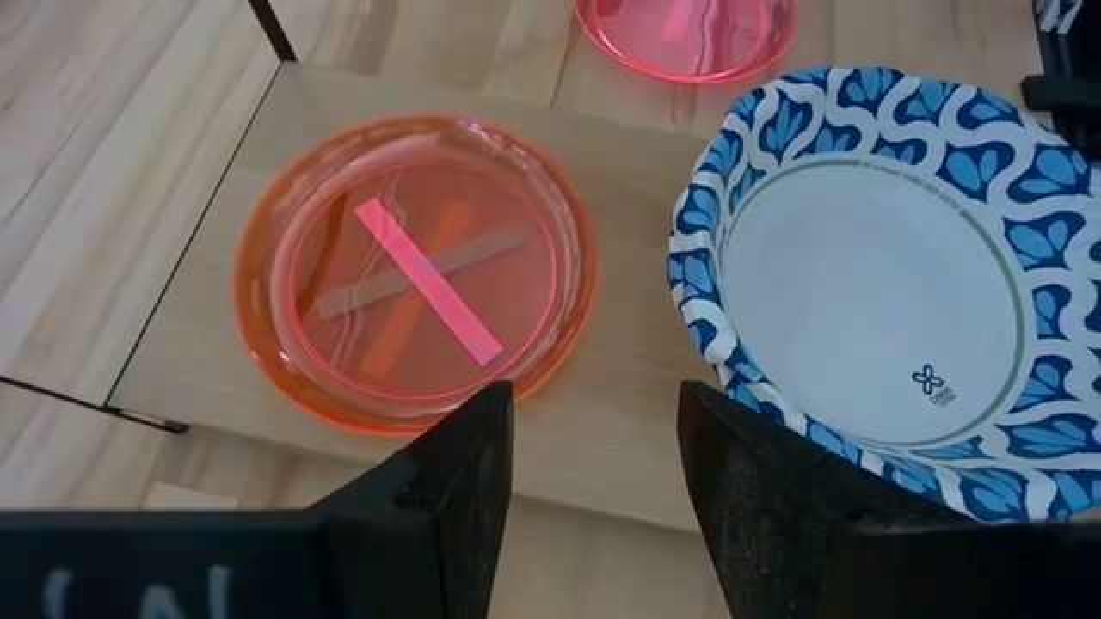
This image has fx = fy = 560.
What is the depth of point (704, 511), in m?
0.092
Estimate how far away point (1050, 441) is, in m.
0.194
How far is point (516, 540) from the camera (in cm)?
25.4
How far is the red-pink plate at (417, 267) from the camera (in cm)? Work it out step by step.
True size ~ 15.6 cm
Opposite edges: (241, 329), (585, 211)
Size in pixels = sqrt((585 - 241)**2 + (329 - 211)**2) = 364 px
Depth = focal length * true size / size in pixels = 560 * 15.6 / 364 = 24.0 cm
